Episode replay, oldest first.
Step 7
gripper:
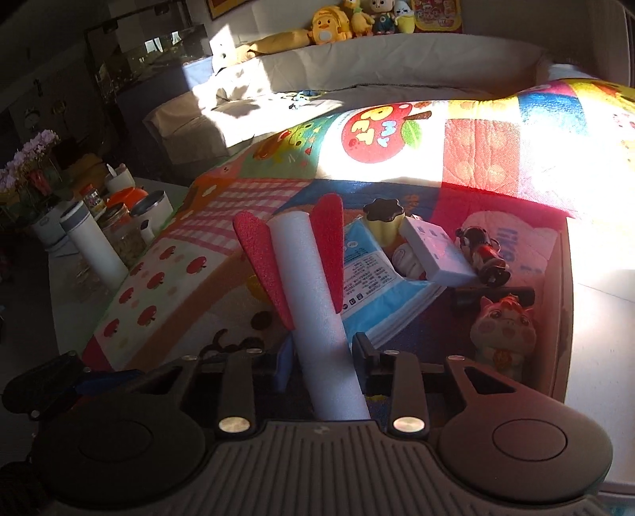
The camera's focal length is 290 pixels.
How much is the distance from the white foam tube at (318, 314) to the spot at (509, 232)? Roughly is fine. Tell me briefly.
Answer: ~25 centimetres
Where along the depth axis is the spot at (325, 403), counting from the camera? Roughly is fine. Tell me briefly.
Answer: Somewhere near 12 centimetres.
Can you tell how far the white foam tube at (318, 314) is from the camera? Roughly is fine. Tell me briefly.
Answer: 13 centimetres from the camera.
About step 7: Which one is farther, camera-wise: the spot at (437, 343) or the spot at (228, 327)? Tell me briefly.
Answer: My answer is the spot at (228, 327).
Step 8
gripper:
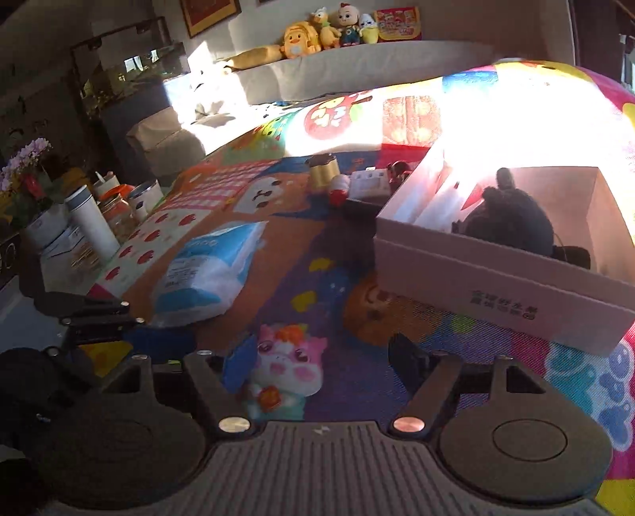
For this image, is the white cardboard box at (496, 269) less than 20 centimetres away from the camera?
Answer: yes
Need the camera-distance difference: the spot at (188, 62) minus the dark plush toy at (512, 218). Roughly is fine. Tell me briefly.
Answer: The spot at (188, 62) is 192 centimetres farther back.
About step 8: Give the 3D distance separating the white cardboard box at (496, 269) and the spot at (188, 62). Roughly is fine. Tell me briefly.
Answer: Close to 305 centimetres.
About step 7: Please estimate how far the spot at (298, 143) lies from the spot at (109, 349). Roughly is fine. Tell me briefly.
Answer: They're about 43 centimetres apart.
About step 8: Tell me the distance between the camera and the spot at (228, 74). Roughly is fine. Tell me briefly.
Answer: Depth: 176 centimetres.
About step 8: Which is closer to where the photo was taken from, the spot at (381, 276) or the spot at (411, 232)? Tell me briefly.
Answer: Pretty sure it's the spot at (411, 232).
